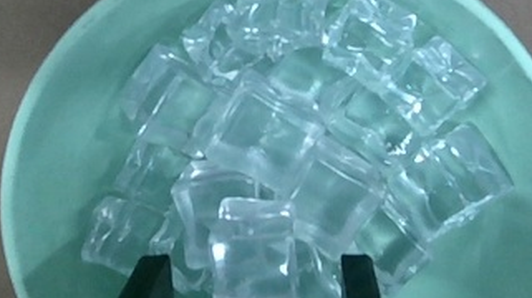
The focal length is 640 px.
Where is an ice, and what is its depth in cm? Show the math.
Pixel: (251, 239)
Edge pixels: (213, 264), (296, 259)
Size in the image = √((296 - 213)² + (264 - 259)²) = 83 px
Actual size ≈ 2.2 cm
Depth = focal length · actual size / size in the image = 640 · 2.2 / 83 = 17.0 cm
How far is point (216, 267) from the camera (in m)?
0.168
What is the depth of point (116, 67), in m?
0.160
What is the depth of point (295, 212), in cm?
17.1
